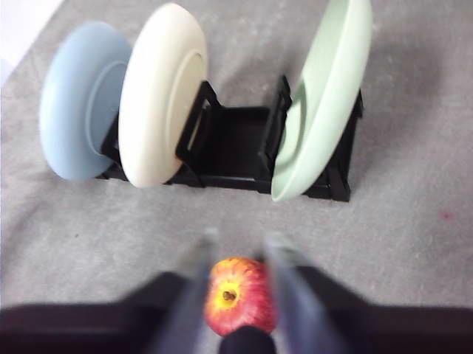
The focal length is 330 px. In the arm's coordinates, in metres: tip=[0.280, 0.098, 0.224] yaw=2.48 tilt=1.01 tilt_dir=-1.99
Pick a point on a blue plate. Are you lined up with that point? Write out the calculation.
Blue plate: pixel (86, 74)
Spot straight below the gripper: (322, 328)
Offset right in the image: about -0.195 m
Offset up in the image: about 0.236 m
Image right, in the arm's axes = (cos(yaw), sin(yaw)) = (cos(2.48), sin(2.48)) = (-0.789, 0.614)
Image up, in the arm's axes = (-sin(yaw), cos(yaw)) = (-0.614, -0.789)
Move = offset right * image right + offset up * image up = -0.195 * (-0.789, 0.614) + 0.236 * (-0.614, -0.789) = (0.009, -0.306) m
New position = tip + move = (0.280, 0.098) + (0.009, -0.306) = (0.289, -0.208) m
Length of the move = sqrt(0.009^2 + (-0.306)^2) = 0.306 m
Lined up (within 0.02 m)? 0.306 >= 0.02, so no
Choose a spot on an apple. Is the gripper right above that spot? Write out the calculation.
Apple: pixel (239, 302)
Spot straight below the gripper: (322, 328)
Offset right in the image: about -0.057 m
Offset up in the image: about 0.013 m
Image right, in the arm's axes = (cos(yaw), sin(yaw)) = (cos(2.48), sin(2.48)) = (-0.789, 0.614)
Image up, in the arm's axes = (-sin(yaw), cos(yaw)) = (-0.614, -0.789)
Move = offset right * image right + offset up * image up = -0.057 * (-0.789, 0.614) + 0.013 * (-0.614, -0.789) = (0.037, -0.045) m
New position = tip + move = (0.280, 0.098) + (0.037, -0.045) = (0.317, 0.053) m
Length of the move = sqrt(0.037^2 + (-0.045)^2) = 0.058 m
Lined up (within 0.02 m)? 0.058 >= 0.02, so no
